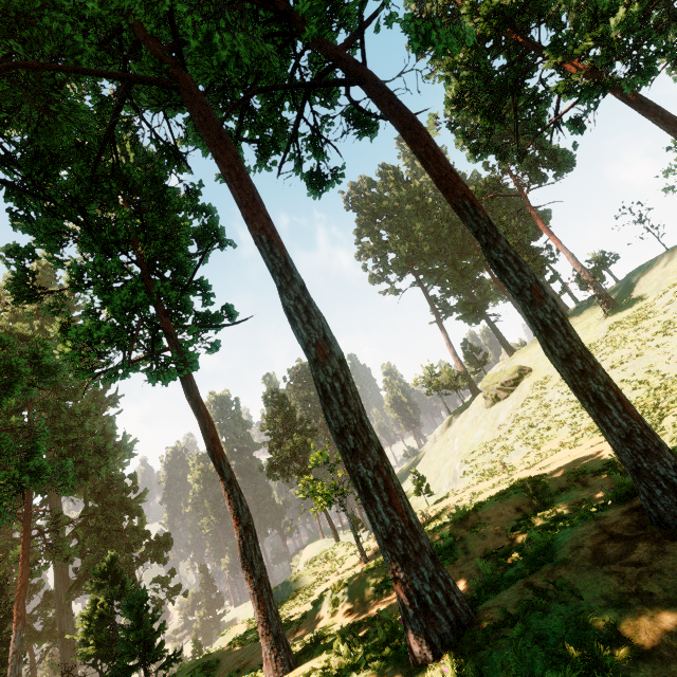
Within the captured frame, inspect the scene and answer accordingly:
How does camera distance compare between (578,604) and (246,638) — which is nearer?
(578,604)

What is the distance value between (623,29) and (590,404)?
14721 mm

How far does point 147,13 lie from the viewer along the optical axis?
832 centimetres

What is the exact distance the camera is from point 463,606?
16.5 ft

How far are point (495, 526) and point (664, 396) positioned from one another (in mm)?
9843

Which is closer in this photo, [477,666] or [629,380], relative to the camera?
[477,666]

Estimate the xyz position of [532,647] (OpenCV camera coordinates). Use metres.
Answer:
(2.30, 3.67, 4.02)

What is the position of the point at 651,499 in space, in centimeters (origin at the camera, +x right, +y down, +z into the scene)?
(469, 242, 507)

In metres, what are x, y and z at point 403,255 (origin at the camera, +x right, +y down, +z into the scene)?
(11.55, -14.74, 60.09)

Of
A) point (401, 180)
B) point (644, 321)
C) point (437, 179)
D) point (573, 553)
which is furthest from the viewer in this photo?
point (401, 180)

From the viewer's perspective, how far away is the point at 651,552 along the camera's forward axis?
4.62 metres

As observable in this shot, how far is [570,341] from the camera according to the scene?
19.0 ft

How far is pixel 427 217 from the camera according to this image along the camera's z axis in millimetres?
66375

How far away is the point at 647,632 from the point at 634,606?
37 centimetres

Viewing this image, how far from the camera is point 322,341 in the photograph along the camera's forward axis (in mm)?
6574

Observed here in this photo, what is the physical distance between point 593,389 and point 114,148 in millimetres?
13199

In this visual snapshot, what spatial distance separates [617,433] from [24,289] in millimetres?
15960

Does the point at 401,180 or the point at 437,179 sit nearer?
the point at 437,179

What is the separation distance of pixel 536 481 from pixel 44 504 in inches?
2226

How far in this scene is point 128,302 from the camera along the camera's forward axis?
8.84 metres

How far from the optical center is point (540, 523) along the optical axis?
9.62 meters

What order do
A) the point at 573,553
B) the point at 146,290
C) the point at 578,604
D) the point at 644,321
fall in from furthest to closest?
the point at 644,321
the point at 146,290
the point at 573,553
the point at 578,604

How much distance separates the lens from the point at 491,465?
30.7 m
